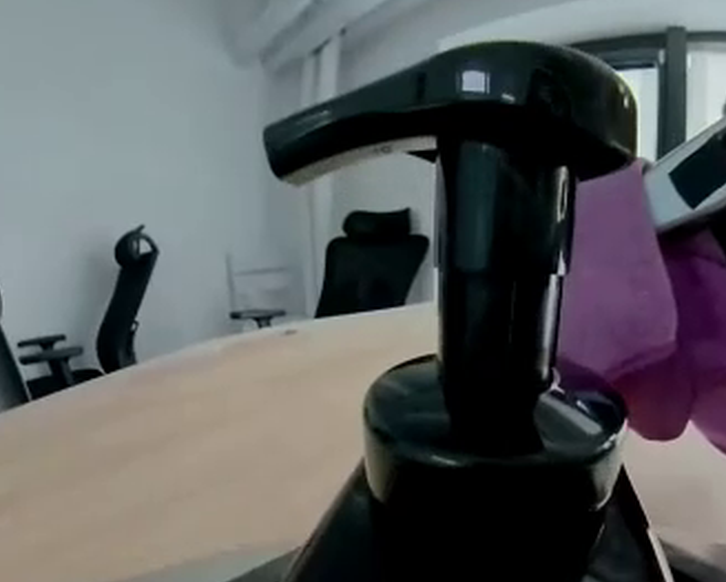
Q1. Estimate how far from the lens the spot at (313,282) is. Give it in feet. Digits only.
A1. 6.5

Q2. Estimate how far from the lens the spot at (240,282) is. Give it in feet. Digits only.
A2. 6.7

Q3. Estimate how far from the lens the spot at (700,202) is. Give it in feet. Digits only.
A3. 0.3

Q4. Estimate how far from the lens the spot at (260,237) is. Give it in feet. Digits only.
A4. 6.9

Q5. Estimate how far from the lens the spot at (335,277) is. Give it in feet. Digits only.
A5. 5.3

Q6. Estimate how far from the lens the spot at (240,463) is. Give it in feet. Digits only.
A6. 0.6

Q7. distance camera the spot at (209,248)
Give it in feet. Digits only.
A7. 6.4

